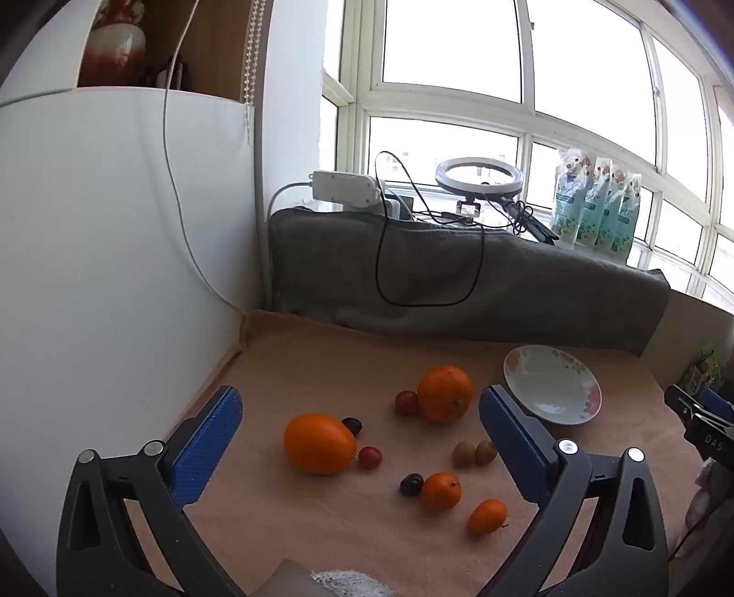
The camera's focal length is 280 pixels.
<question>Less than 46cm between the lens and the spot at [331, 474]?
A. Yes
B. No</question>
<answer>A. Yes</answer>
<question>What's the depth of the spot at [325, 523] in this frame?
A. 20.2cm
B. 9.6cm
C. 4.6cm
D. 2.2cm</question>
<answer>A. 20.2cm</answer>
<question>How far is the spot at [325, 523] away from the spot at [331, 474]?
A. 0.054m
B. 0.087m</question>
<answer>A. 0.054m</answer>
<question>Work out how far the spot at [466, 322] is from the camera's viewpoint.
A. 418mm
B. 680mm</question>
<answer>A. 418mm</answer>
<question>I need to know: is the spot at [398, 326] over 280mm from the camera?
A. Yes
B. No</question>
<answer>A. Yes</answer>
